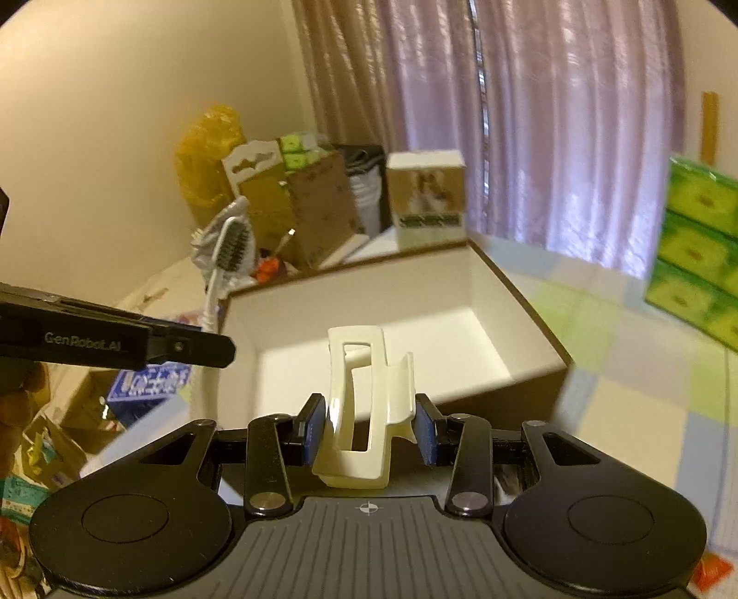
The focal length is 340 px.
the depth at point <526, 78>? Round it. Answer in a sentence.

Relative to the camera, point <526, 78> sits at a depth of 99 cm.

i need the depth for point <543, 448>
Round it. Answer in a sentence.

Along the camera's viewing axis, point <543, 448> is 7 cm out.

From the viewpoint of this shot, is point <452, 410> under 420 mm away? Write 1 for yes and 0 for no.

1

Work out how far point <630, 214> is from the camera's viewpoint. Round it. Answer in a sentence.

Point <630, 214> appears at a camera distance of 100 cm.

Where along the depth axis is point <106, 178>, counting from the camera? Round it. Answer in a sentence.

In this image, the depth of point <106, 178> is roughly 110 cm.

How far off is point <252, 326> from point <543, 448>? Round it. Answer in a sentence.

The actual distance between point <543, 448> and point <252, 326> is close to 46 cm.

